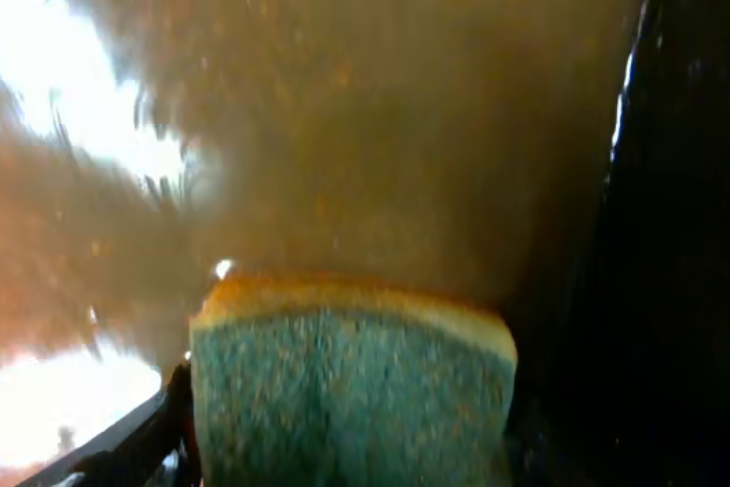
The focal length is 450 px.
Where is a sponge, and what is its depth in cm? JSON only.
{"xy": [355, 391], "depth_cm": 8.1}
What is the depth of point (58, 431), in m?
0.097
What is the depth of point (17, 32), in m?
0.081
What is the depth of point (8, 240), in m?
0.089
